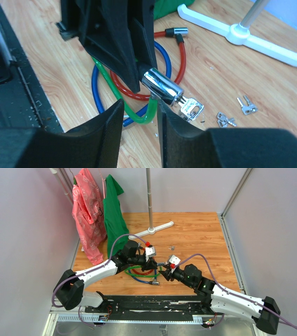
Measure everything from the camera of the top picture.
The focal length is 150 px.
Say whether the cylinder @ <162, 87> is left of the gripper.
No.
